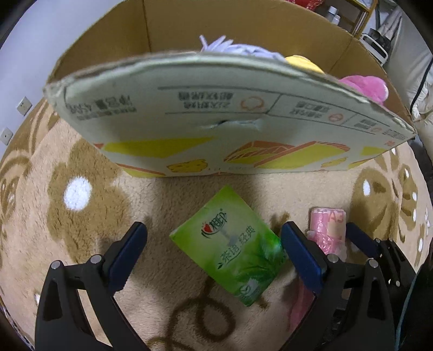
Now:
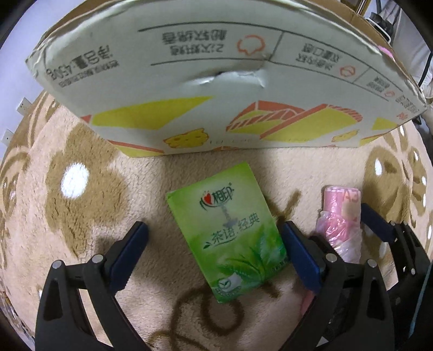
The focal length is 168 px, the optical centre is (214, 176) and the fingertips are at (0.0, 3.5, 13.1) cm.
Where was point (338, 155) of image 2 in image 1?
[328, 178]
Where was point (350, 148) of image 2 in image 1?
[339, 171]
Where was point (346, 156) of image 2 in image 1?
[335, 178]
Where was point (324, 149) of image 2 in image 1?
[314, 173]
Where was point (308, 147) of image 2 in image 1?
[298, 172]
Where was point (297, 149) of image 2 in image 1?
[288, 174]
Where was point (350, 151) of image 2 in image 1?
[339, 174]
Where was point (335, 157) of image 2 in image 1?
[324, 180]
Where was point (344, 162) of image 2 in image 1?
[333, 184]
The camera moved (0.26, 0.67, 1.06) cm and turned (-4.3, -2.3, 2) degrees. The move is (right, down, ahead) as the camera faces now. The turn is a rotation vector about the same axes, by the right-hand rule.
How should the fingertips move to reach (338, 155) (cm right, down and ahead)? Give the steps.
In image 1: (328, 178)
Lens distortion: too large to triangulate
Depth by eye ≈ 11.2 cm
Right of the camera ≈ 10.6 cm
Down from the camera ≈ -1.8 cm
From the fingertips = (right, down, depth) - fingertips = (10.6, -1.8, 11.2) - (0.0, 3.5, 13.1) = (10.6, -5.3, -1.9) cm
Between the fingers? no
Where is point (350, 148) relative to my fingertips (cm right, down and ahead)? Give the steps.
In image 1: (339, 171)
Lens distortion: too large to triangulate
Depth by eye ≈ 11.4 cm
Right of the camera ≈ 12.5 cm
Down from the camera ≈ -2.6 cm
From the fingertips = (right, down, depth) - fingertips = (12.5, -2.6, 11.4) - (0.0, 3.5, 13.1) = (12.5, -6.1, -1.7) cm
Between the fingers? no
